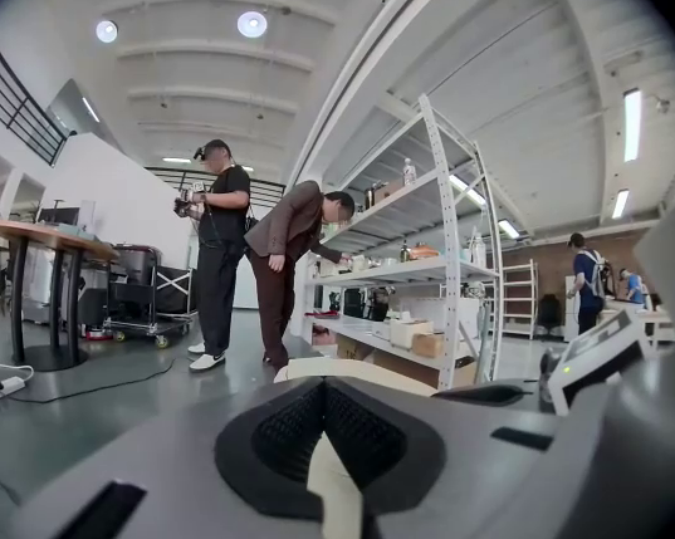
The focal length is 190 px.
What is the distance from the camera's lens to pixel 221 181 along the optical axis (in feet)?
3.89

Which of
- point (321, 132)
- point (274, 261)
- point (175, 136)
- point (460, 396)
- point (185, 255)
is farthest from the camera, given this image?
point (175, 136)

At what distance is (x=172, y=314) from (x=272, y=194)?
3753 millimetres

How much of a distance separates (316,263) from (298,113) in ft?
13.98

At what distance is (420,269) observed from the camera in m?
0.85

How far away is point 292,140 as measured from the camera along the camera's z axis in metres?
4.48

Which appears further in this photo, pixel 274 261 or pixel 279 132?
pixel 279 132

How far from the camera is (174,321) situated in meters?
1.53

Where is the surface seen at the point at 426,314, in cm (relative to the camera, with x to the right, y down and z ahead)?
(54.3, 26.8, 108.6)

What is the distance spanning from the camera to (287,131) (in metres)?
4.66

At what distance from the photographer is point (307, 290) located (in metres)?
2.35

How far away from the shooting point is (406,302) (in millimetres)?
1264

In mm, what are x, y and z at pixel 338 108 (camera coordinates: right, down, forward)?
(42, -1618, 1605)

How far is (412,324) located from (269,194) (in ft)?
15.49

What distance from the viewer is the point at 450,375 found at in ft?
2.06

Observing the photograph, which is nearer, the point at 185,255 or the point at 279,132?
the point at 185,255

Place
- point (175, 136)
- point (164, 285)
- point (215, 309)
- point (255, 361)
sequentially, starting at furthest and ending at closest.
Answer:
point (175, 136), point (164, 285), point (255, 361), point (215, 309)

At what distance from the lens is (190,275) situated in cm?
187.0

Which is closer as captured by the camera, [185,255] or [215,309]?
[215,309]

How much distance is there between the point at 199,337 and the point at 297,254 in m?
1.50

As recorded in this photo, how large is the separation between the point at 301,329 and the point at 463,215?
81.87 inches

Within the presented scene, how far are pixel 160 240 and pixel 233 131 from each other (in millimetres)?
4108

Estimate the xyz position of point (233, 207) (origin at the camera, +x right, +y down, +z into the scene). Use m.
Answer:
(-0.705, -0.432, 1.161)
